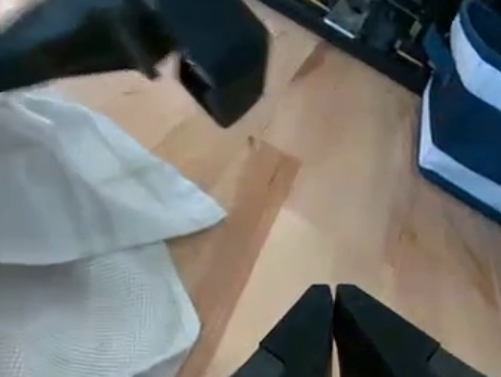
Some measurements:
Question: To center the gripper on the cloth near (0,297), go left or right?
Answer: left

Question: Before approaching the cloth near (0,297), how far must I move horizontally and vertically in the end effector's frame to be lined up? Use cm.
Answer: left: 12.1; down: 3.4

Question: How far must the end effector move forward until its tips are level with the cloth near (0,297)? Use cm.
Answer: 6.4

